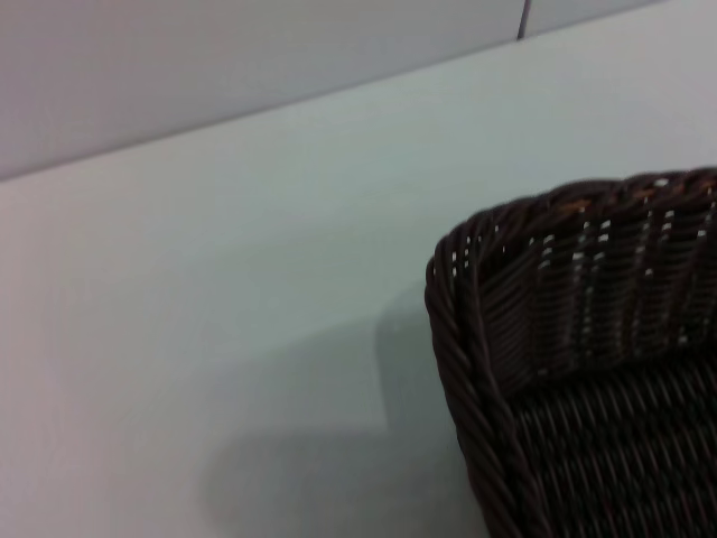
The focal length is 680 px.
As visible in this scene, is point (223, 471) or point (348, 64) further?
point (348, 64)

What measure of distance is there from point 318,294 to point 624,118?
10.64 inches

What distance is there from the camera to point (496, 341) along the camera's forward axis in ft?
1.267

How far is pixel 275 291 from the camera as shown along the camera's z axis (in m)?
0.463

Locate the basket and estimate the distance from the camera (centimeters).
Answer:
[584,337], 41.1 centimeters

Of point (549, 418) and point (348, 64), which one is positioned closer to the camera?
point (549, 418)

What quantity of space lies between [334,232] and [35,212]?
0.738 ft

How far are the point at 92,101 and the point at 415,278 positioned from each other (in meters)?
0.260

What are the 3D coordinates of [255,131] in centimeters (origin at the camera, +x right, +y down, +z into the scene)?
(-7.5, -11.1, 54.2)

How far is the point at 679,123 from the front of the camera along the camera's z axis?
512 mm

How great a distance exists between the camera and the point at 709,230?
0.382 metres

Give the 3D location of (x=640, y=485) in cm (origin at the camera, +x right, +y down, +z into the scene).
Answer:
(15.9, 11.8, 37.9)

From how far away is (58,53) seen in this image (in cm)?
44.7

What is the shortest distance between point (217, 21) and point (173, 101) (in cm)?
7.5

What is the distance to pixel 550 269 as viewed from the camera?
0.381 metres

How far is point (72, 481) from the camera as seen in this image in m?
0.401

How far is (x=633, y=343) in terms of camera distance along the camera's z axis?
0.418 meters
